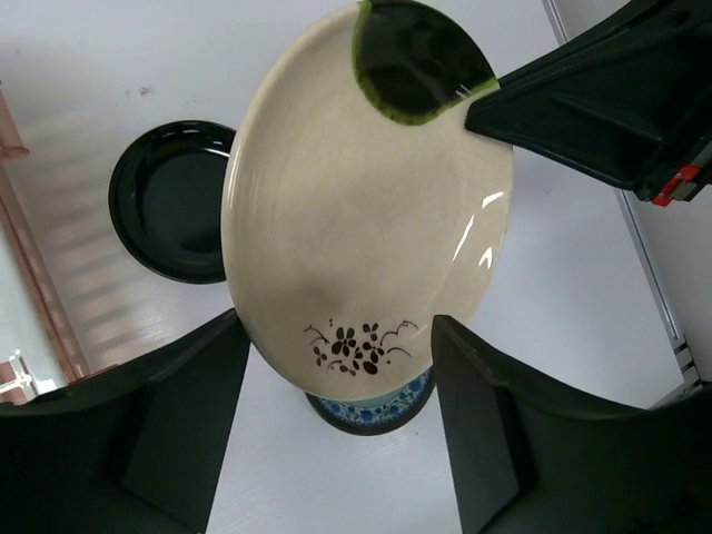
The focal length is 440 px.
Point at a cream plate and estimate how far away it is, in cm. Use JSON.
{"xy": [367, 205], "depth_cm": 18.0}
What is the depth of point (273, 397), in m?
0.41
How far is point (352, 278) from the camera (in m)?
0.18
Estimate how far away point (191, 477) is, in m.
0.10
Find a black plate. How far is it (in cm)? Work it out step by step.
Position in the image: (169, 177)
Edge pixels: (164, 275), (174, 122)
Size in the image = √((174 − 164)² + (275 − 122)²) = 153 px
Actual size ≈ 13.8 cm
Depth = focal length × actual size / size in the image = 440 × 13.8 / 153 = 39.7 cm
